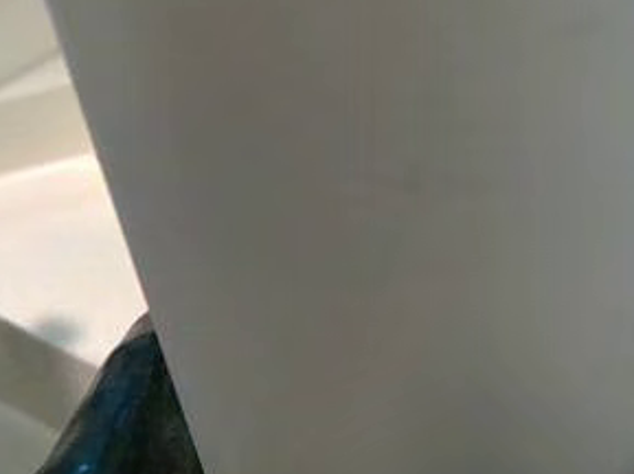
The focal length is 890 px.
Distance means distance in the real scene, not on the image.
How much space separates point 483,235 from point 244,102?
16 mm

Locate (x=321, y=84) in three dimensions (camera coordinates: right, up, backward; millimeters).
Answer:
(0, 9, -50)

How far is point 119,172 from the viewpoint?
56 mm

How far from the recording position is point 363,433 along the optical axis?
58mm

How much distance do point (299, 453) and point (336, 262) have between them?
0.57 inches

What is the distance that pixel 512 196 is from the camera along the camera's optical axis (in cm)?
5.2

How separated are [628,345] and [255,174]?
1.08 inches

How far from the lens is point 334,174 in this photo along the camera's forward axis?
0.05 meters

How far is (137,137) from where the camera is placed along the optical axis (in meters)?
0.05

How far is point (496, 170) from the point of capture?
0.169 feet

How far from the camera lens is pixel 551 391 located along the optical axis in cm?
5.8

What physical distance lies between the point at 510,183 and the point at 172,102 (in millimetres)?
21

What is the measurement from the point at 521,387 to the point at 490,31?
2.3 centimetres

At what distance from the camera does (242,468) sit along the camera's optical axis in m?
0.06

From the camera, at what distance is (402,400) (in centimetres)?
5.7

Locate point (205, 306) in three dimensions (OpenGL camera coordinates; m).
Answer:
(-0.007, -0.004, -0.057)

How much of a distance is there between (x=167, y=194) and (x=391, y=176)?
0.01 metres

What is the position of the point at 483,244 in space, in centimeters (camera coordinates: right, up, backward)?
(1.0, 0.0, -5.3)
